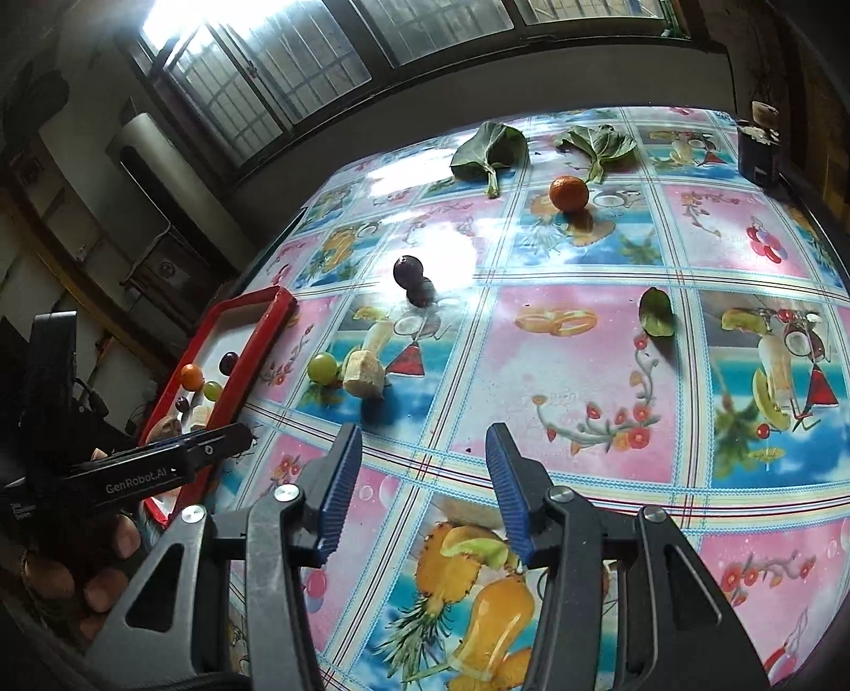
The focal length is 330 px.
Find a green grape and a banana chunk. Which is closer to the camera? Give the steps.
Green grape: pixel (323, 368), depth ≈ 24.3 cm
Banana chunk: pixel (364, 375), depth ≈ 20.8 cm
Compare the depths: 20.8 < 24.3
Closer: banana chunk
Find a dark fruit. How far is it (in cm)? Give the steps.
Pixel: (408, 269)
Edges: (408, 255), (408, 291)
Apparent size = 291 - 255 = 36 px
Actual size ≈ 3.0 cm
Depth = focal length × actual size / apparent size = 330 × 3.0 / 36 = 27.5 cm
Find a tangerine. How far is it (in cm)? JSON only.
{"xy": [568, 190], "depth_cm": 23.3}
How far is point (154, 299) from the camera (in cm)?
128.8
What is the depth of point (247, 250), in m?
1.83
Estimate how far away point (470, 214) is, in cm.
31.2
